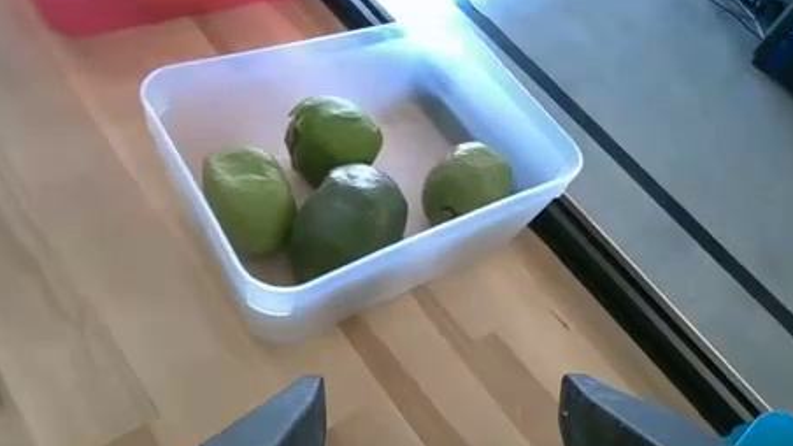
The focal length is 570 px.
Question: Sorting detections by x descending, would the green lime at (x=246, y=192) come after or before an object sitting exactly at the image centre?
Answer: after

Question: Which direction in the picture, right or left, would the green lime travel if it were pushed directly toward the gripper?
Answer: right

